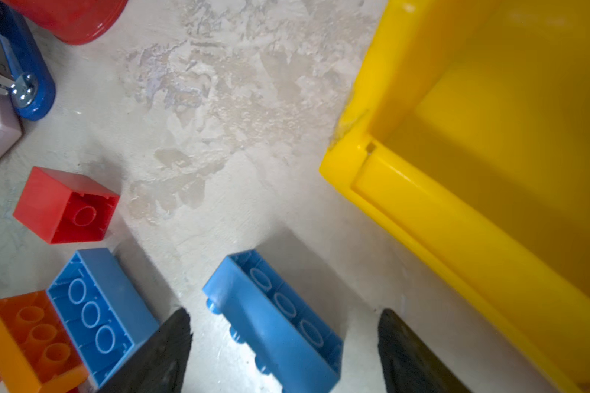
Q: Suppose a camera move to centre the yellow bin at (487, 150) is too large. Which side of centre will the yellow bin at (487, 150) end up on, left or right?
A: left
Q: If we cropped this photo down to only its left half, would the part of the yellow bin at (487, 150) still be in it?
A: no
